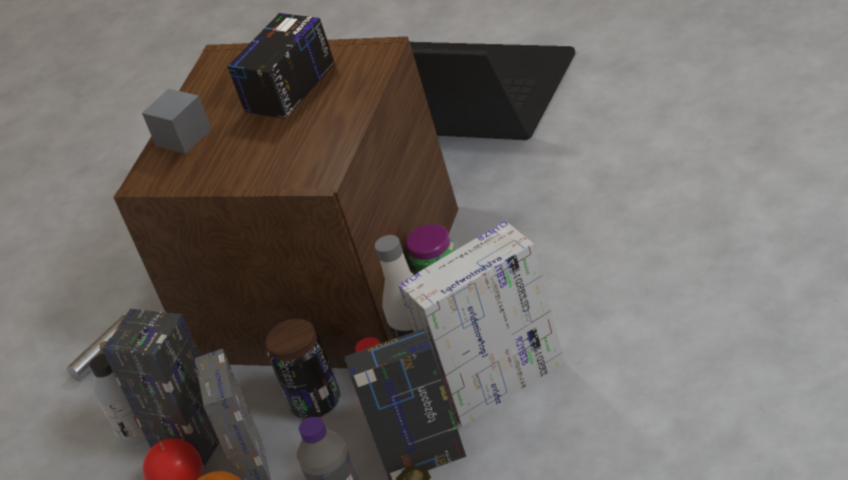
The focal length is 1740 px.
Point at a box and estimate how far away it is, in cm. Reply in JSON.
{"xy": [161, 378], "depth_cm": 209.4}
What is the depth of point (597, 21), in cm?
274.1
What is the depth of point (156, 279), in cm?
224.8
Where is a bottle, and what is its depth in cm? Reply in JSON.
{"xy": [115, 403], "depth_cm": 219.9}
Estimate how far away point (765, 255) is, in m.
2.238
